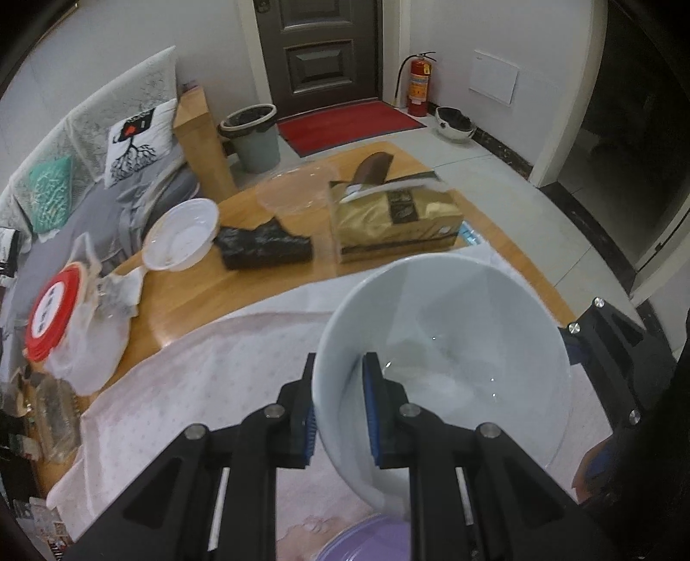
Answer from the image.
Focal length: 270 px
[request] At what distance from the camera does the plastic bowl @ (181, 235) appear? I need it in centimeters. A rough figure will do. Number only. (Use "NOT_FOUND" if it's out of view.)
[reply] 38
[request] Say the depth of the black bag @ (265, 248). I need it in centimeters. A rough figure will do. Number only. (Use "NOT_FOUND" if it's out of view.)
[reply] 31
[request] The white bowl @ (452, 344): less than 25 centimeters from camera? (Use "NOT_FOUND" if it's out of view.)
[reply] yes
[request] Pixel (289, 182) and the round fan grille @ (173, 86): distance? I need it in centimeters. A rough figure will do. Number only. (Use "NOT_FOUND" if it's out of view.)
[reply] NOT_FOUND
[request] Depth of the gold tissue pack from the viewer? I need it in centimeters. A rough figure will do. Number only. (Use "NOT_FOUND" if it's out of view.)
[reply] 29
